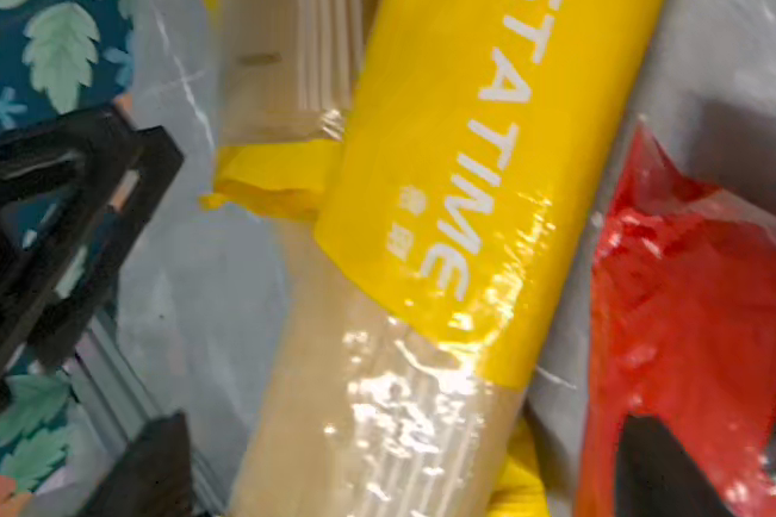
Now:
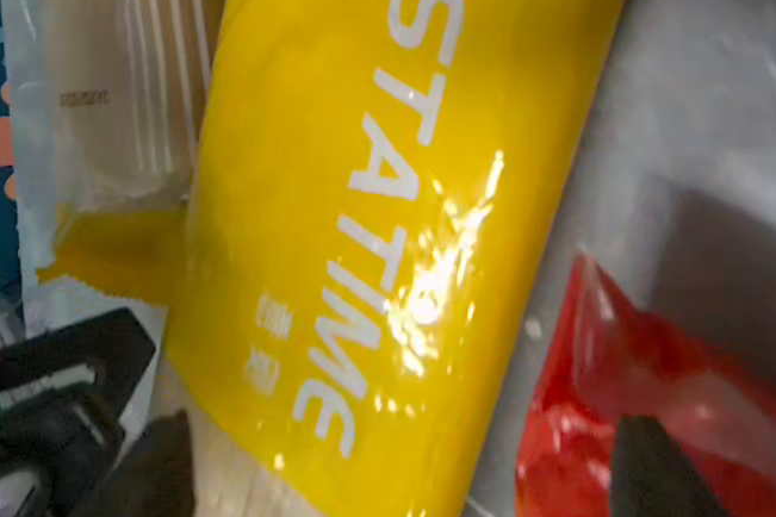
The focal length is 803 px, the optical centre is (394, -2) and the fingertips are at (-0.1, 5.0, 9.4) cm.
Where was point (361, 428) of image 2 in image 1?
[473, 275]
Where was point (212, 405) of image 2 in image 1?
[356, 273]
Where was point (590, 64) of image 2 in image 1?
[650, 14]
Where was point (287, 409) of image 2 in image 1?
[416, 268]
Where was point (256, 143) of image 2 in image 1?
[407, 74]
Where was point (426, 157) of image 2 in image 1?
[537, 72]
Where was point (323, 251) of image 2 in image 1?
[454, 147]
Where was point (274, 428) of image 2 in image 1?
[405, 284]
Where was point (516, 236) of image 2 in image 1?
[595, 128]
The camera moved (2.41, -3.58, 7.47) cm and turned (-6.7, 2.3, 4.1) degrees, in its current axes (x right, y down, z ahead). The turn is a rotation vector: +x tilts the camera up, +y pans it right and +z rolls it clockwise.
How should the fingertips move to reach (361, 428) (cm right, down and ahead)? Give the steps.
Same point in image 1: (473, 275)
Lens distortion: small
Without the rotation = (473, 275) rotated by (6.7, -2.3, -4.1) degrees = (454, 168)
Shift in y = 168 - 428 = -260 px
Pixels from centre = 168 - (-2) = 170 px
Depth = (focal length · move down - pixels from centre · move ahead) / shift = (803 · (-3.58) - 170 · 7.47) / (-260) = (-2874.74 - 1269.9) / (-260) = -4144.64 / (-260) = 15.9 cm
Right of the camera ≈ -0.7 cm
Down from the camera ≈ 8.0 cm
From the fingertips = (right, down, depth) - fingertips = (-0.7, 8.0, 15.9) - (-0.1, 5.0, 9.4) = (-0.6, 3.0, 6.5) cm
Between the fingers? no
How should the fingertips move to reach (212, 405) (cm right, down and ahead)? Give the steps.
Same point in image 1: (356, 273)
Lens distortion: small
Without the rotation = (356, 273) rotated by (6.7, -2.3, -4.1) degrees = (341, 175)
Shift in y = 175 - 405 = -230 px
Pixels from centre = 175 - (-2) = 177 px
Depth = (focal length · move down - pixels from centre · move ahead) / shift = (803 · (-3.58) - 177 · 7.47) / (-230) = (-2874.74 - 1322.19) / (-230) = -4196.93 / (-230) = 18.2 cm
Right of the camera ≈ -4.2 cm
Down from the camera ≈ 8.7 cm
From the fingertips = (right, down, depth) - fingertips = (-4.2, 8.7, 18.2) - (-0.1, 5.0, 9.4) = (-4.1, 3.7, 8.8) cm
Between the fingers? no
